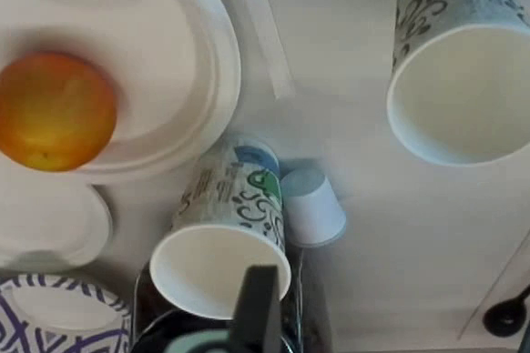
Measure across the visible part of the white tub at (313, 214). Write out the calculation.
True span ≈ 6.5 cm
Edges: (309, 167), (319, 247)
Span in the image = √((319 - 309)² + (247 - 167)²) = 81 px
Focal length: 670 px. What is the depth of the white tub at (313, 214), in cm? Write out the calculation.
Distance = focal length × true span / span in the image = 670 × 6.5 / 81 = 53.8 cm
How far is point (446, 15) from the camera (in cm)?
30.0
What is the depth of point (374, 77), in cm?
45.2
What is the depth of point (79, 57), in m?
0.419
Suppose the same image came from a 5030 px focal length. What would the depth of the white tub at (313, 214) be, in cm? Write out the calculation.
Distance = focal length × true span / span in the image = 5030 × 6.5 / 81 = 403.6 cm
